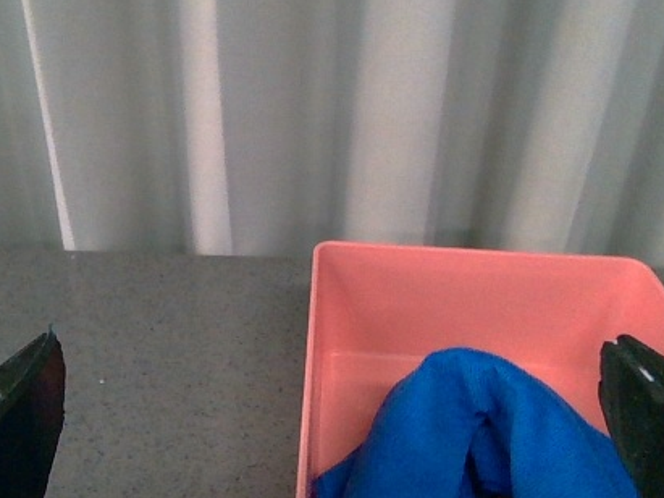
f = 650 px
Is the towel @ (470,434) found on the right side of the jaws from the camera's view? yes
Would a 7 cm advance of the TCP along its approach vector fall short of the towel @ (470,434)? yes
